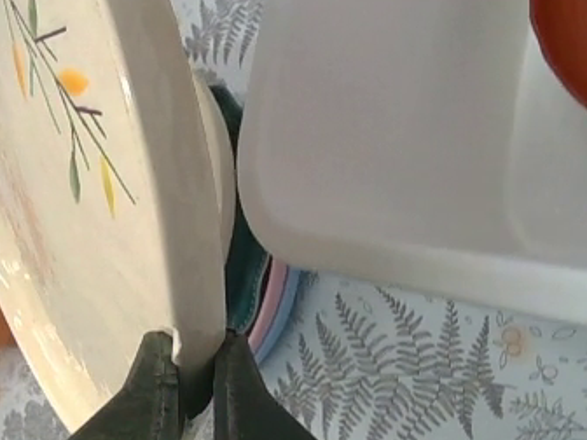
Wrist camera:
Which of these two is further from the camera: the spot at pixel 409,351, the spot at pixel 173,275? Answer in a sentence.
Between the spot at pixel 173,275 and the spot at pixel 409,351, the one that lies farther from the camera is the spot at pixel 409,351.
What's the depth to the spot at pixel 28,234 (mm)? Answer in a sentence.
From the viewpoint of this photo, the spot at pixel 28,234 is 220mm away.
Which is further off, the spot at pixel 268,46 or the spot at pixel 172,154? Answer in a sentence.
Between the spot at pixel 268,46 and the spot at pixel 172,154, the greater distance from the camera belongs to the spot at pixel 268,46.
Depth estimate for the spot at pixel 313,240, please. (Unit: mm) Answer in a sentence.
The camera depth at the spot at pixel 313,240 is 213mm.
